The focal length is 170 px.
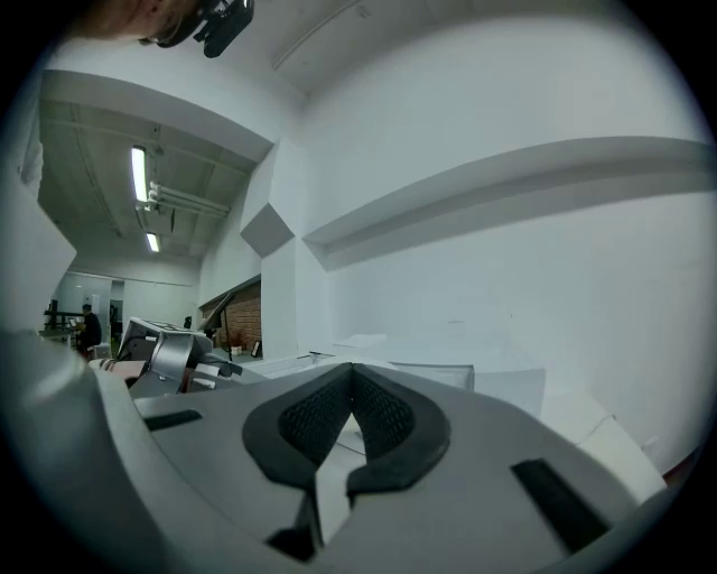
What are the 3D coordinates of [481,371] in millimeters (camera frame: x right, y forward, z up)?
(165, 180, -119)

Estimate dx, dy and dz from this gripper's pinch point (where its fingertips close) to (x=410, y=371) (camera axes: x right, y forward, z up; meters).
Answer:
(0.097, 0.149, -0.096)

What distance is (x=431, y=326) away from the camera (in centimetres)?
56.1

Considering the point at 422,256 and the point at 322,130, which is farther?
the point at 322,130

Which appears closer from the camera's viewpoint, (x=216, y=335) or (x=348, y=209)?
(x=348, y=209)

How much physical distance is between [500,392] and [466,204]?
0.59 m

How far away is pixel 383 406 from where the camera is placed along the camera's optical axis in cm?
7.5

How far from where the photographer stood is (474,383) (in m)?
0.18

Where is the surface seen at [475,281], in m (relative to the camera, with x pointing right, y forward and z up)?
(0.391, 0.489, 0.000)

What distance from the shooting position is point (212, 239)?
3.15m

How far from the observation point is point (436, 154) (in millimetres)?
436

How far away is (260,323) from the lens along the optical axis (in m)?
1.42

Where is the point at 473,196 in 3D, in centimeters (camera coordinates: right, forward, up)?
(42.0, 50.1, 30.6)

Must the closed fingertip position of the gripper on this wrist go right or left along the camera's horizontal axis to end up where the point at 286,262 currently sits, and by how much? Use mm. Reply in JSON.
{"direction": "left", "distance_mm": 345}

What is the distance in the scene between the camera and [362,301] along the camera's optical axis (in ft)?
2.45

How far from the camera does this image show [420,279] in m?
0.60

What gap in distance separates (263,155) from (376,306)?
122.2cm

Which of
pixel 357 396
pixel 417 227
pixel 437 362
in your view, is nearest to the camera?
pixel 357 396

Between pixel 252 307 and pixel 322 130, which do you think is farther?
pixel 252 307

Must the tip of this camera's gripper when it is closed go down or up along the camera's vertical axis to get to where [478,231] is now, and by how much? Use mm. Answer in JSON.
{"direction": "up", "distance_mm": 224}

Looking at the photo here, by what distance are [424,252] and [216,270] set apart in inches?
120.92

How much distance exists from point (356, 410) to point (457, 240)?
23.90 inches

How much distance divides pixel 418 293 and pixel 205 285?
4398mm

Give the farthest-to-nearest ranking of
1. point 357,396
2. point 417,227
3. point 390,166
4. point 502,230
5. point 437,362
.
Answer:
point 417,227
point 390,166
point 502,230
point 437,362
point 357,396

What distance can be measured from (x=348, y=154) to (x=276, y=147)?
1.712 feet

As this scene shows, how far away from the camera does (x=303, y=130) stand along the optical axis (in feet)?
3.35

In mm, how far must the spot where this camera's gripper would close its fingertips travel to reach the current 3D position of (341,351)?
297
